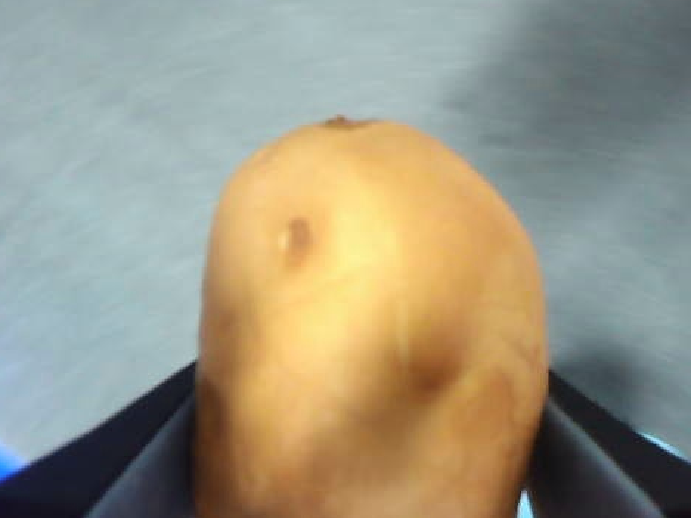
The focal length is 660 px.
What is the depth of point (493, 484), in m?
0.095
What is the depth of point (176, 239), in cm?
30.1
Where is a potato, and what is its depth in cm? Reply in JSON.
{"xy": [369, 360], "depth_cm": 8.5}
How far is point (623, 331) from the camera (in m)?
0.327
